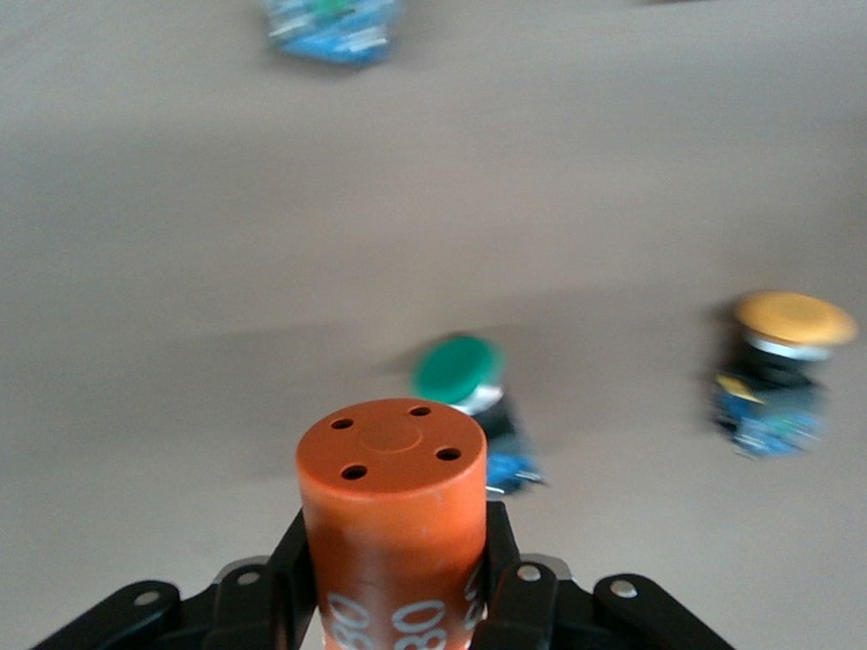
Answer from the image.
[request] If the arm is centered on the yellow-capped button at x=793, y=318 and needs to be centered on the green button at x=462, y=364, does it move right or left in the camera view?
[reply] left
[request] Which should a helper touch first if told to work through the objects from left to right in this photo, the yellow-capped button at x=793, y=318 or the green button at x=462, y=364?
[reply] the green button
